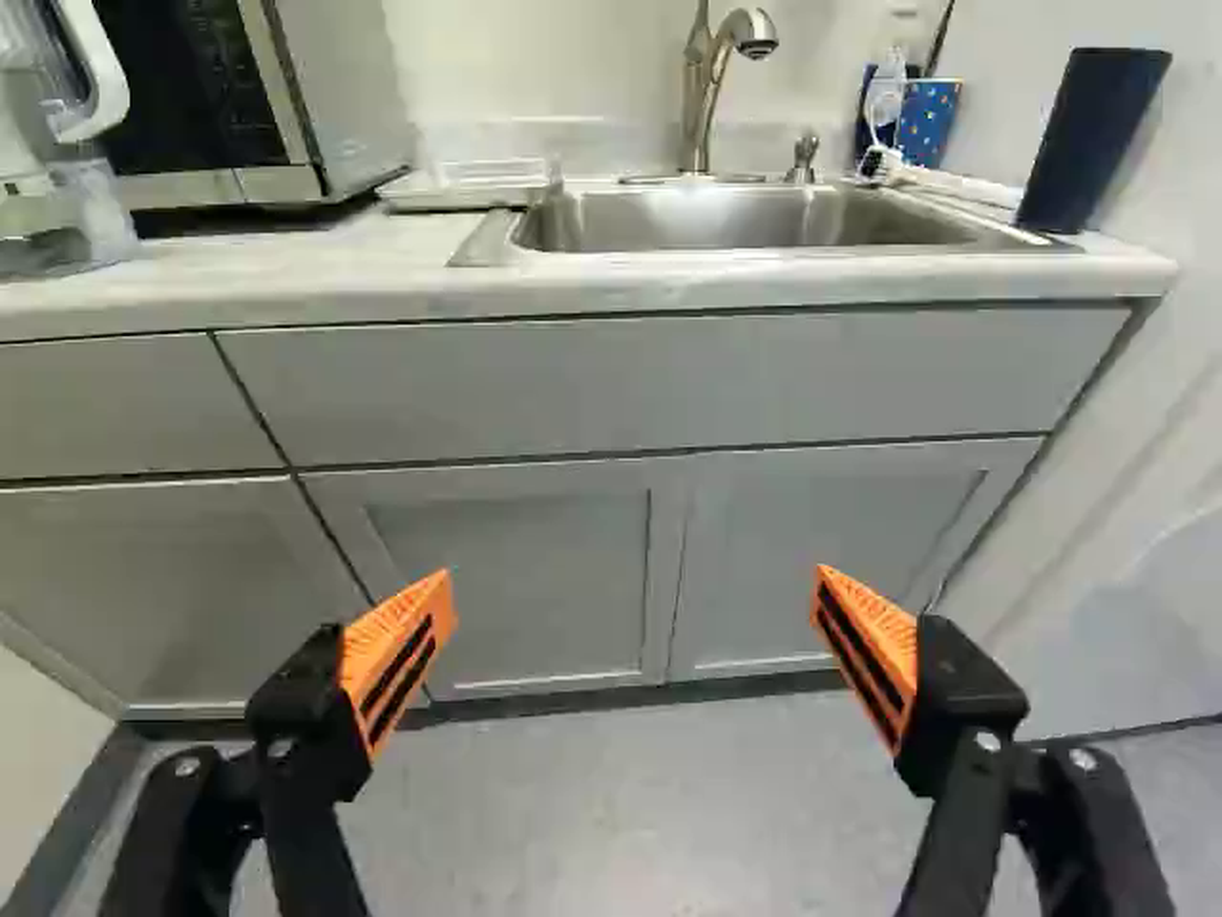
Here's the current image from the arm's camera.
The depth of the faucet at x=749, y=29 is 0.54 metres.
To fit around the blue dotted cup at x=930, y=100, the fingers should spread 0.08 metres.
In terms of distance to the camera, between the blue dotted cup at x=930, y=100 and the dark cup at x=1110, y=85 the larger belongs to the blue dotted cup.
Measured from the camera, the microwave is 0.45 metres away.
